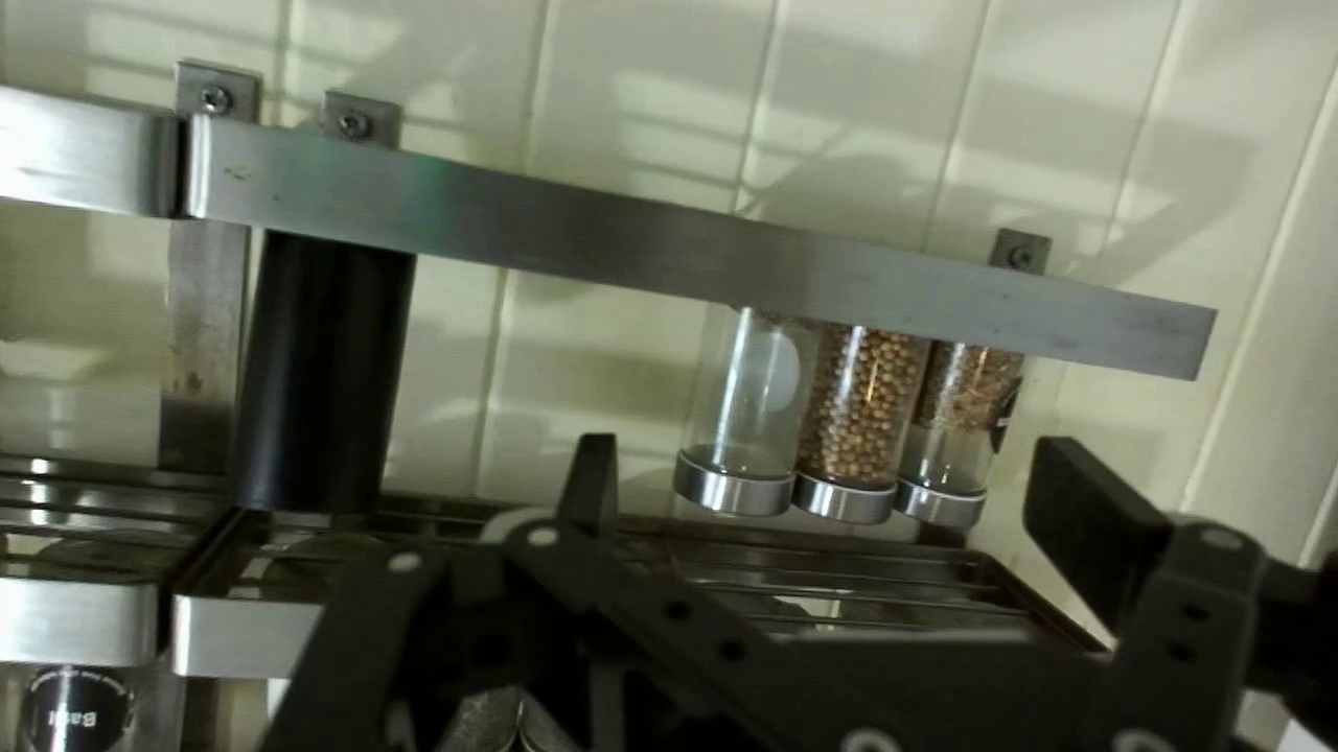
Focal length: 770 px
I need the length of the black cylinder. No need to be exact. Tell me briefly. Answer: Roughly 7 cm.
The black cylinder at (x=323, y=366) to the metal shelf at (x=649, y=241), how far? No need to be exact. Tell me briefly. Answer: It's about 9 cm.
